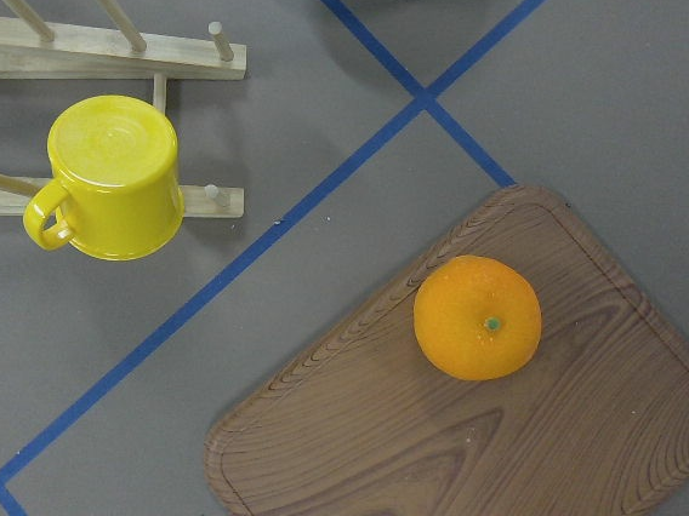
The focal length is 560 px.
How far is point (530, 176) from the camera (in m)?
0.390
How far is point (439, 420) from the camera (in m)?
0.365
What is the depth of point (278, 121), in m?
0.401
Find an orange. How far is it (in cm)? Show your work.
Pixel: (477, 310)
Edge pixels: (414, 317), (540, 317)
Size in pixels = 540 - 414 = 126 px
Real size ≈ 7.0 cm
Distance from the camera = focal length × real size / size in pixels = 560 × 7.0 / 126 = 31.1 cm
